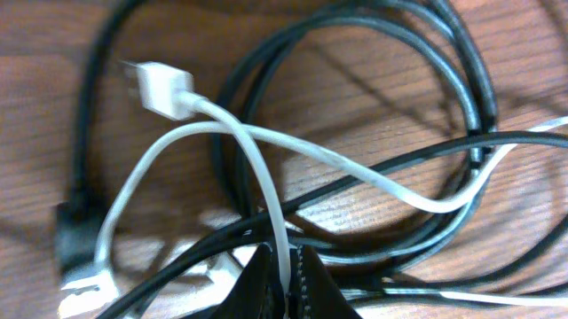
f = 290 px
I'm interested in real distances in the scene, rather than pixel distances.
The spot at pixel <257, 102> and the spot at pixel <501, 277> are 146 mm apart.
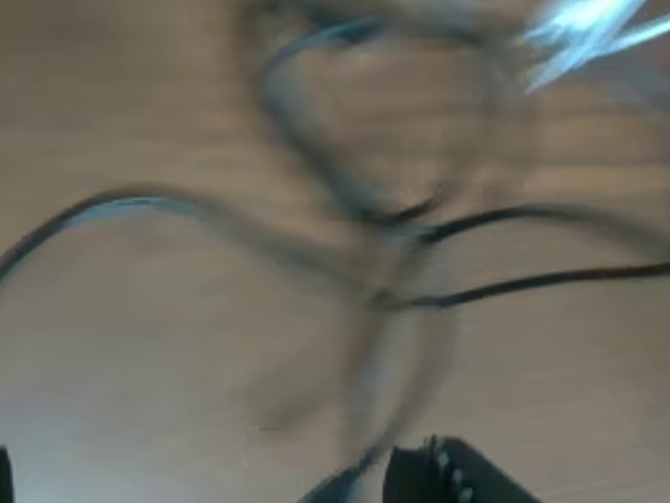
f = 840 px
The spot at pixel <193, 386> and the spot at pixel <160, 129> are 113 mm apart.
